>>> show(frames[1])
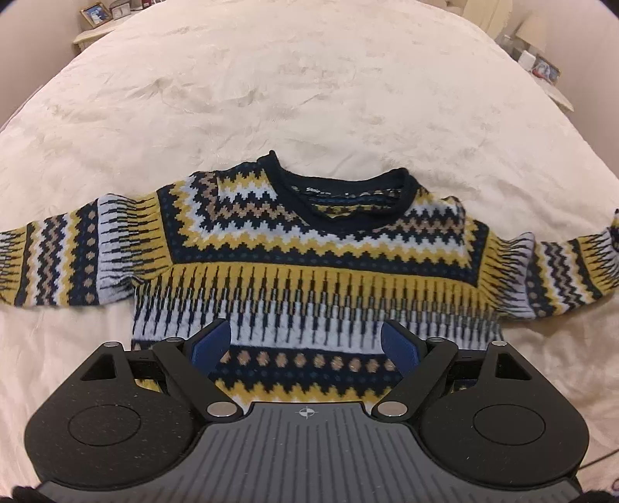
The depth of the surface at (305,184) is 35 centimetres.
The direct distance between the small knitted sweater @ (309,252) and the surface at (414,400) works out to 24 centimetres.
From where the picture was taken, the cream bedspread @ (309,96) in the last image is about 43 centimetres away.
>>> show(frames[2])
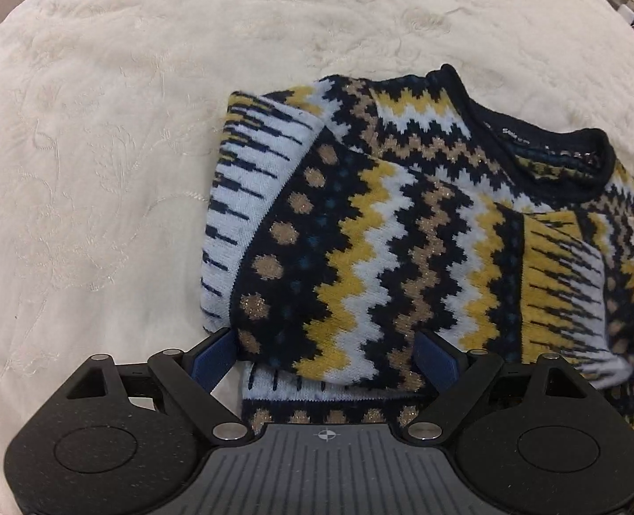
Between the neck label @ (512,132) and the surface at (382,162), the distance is 13 centimetres.
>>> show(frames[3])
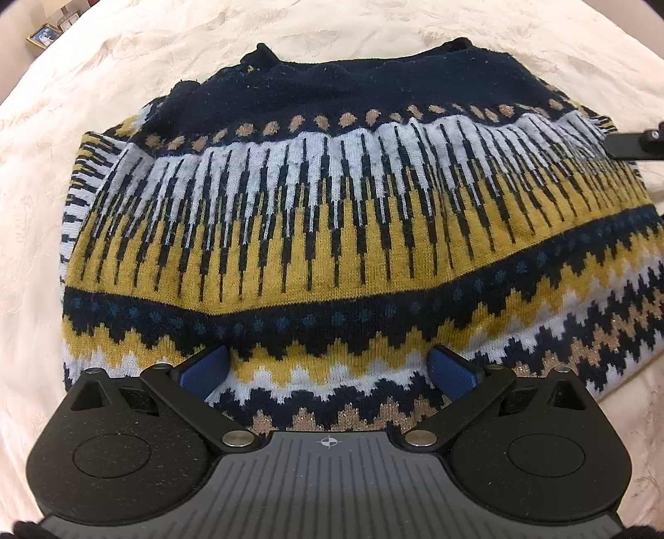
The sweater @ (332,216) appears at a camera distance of 15 centimetres.
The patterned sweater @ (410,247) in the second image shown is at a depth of 16 centimetres.
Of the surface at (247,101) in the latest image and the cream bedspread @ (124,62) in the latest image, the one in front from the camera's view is the surface at (247,101) in the latest image.
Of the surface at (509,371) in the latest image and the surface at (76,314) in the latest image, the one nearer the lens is the surface at (509,371) in the latest image.
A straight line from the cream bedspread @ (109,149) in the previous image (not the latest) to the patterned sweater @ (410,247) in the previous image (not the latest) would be 20 centimetres long.
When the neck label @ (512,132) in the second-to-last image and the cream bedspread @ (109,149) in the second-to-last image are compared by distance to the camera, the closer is the cream bedspread.
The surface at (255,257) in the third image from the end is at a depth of 29 centimetres.
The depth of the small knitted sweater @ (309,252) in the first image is 30 centimetres.
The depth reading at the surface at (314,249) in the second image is 15 centimetres.
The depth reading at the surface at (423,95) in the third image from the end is 48 centimetres.
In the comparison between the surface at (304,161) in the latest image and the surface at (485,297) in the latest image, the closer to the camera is the surface at (485,297) in the latest image.
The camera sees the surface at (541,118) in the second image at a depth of 23 centimetres.
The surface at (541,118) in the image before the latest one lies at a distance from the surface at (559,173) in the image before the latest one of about 6 centimetres.
